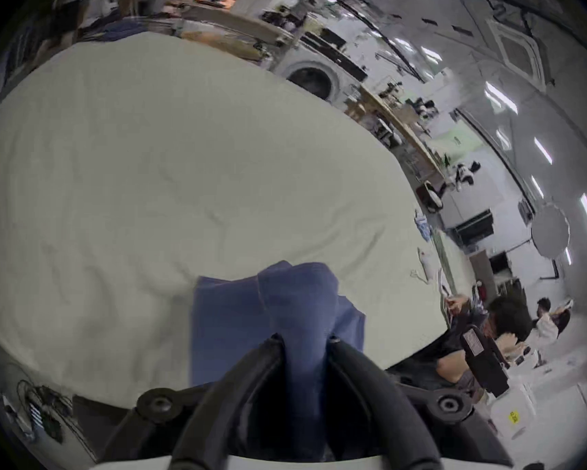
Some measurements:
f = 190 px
Any idea how far point (449, 230) is from point (224, 296) (millimeters)? No need to be exact. Answer: 5522
Of point (449, 230) and point (418, 103), which one is farther from the camera? Answer: point (449, 230)
Where along the depth axis is point (260, 266), counting from the camera (millimeters)? No need to be exact. Answer: 276
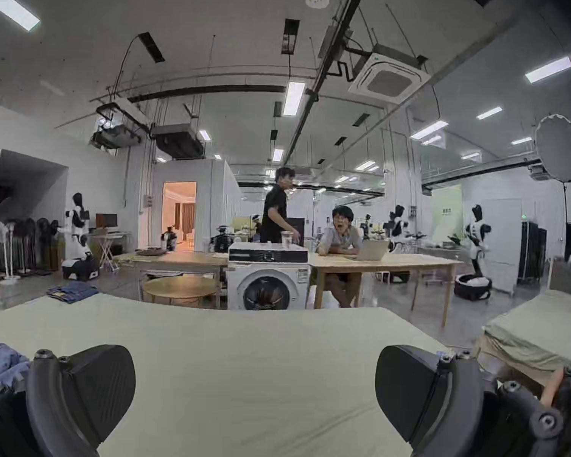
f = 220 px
Any idea how far point (97, 235) is from point (156, 205) (millimeters)? No need to be exact. Answer: 2472
Of point (372, 356) and point (120, 245), which one is farther from the camera? Answer: point (120, 245)
Where along the depth axis is point (97, 235), counting from the camera (millimeters)? No need to be exact. Answer: 3485
